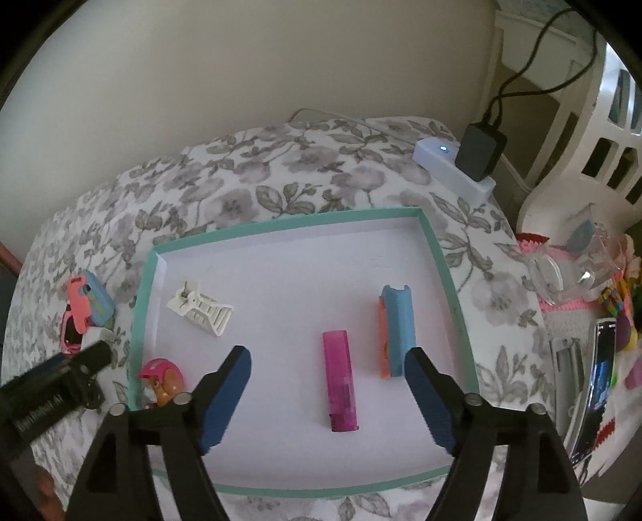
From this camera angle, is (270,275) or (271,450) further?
(270,275)

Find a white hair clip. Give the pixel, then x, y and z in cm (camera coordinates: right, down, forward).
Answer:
(201, 309), at (-10.1, 2.2, 18.3)

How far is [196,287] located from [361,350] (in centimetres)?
14.4

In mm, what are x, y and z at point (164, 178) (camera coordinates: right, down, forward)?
(-281, -182, 335)

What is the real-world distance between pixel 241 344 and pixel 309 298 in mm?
73

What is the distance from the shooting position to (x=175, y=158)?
361 millimetres

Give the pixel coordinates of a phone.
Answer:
(602, 381)

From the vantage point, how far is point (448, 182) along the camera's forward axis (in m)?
0.270

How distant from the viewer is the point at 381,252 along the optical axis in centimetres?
23.5

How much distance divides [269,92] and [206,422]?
1.578ft

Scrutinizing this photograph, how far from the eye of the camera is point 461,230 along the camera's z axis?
0.245 meters

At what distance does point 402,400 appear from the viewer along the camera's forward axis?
0.572 ft

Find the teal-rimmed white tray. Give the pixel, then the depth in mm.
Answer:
(289, 229), 235 mm

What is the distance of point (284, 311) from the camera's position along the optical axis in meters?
0.215

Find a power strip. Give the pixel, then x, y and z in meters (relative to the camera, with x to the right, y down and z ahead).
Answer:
[441,160], at (0.148, -0.155, 0.261)

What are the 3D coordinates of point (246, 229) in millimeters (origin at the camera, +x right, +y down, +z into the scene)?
(-77, -52, 229)

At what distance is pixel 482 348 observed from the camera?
0.187 metres

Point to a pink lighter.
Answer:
(340,385)

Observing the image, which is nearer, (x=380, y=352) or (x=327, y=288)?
(x=380, y=352)

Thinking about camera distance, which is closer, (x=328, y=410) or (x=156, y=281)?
(x=328, y=410)

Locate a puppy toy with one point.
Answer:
[163,381]

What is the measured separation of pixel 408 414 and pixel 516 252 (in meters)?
0.224

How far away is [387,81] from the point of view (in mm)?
328
